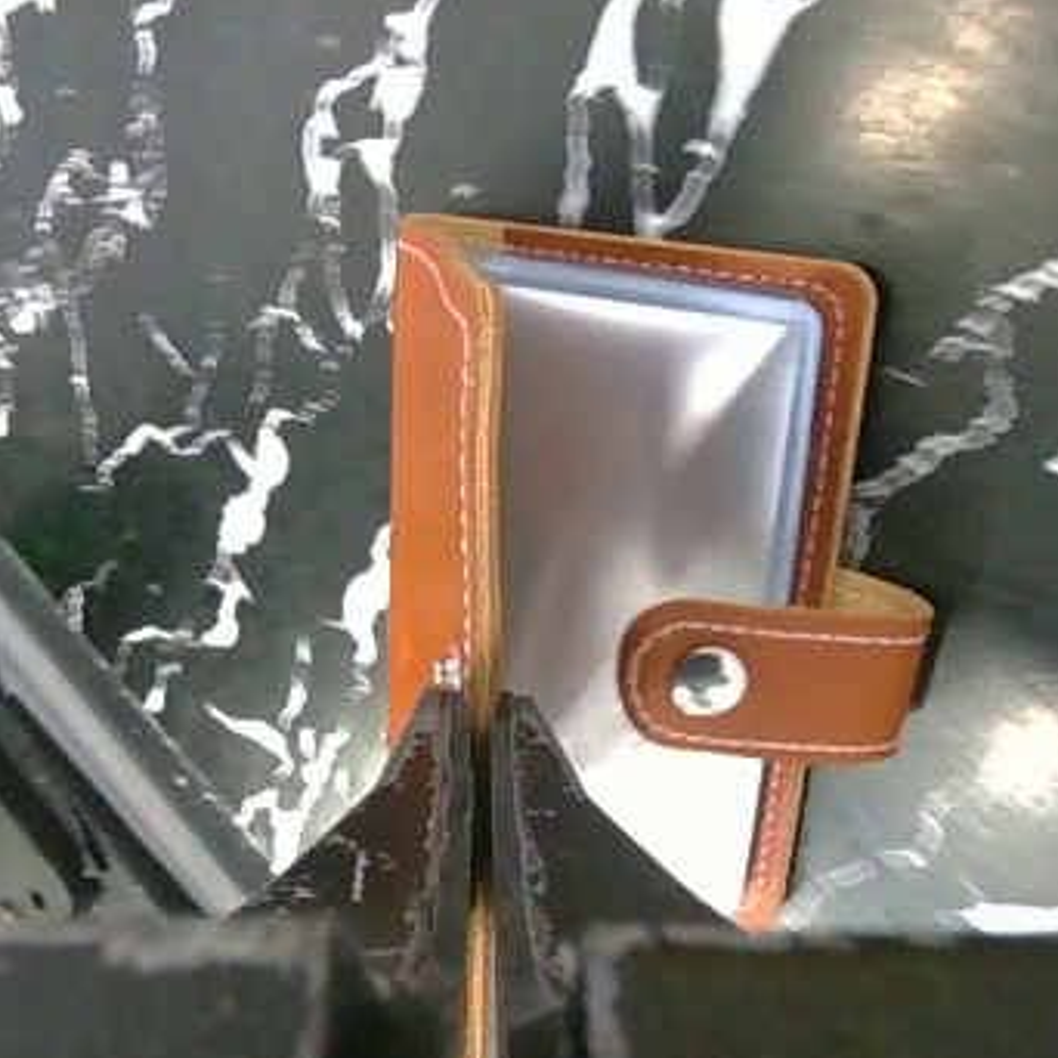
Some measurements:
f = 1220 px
[INFO] the snap strap len: 0.039 m
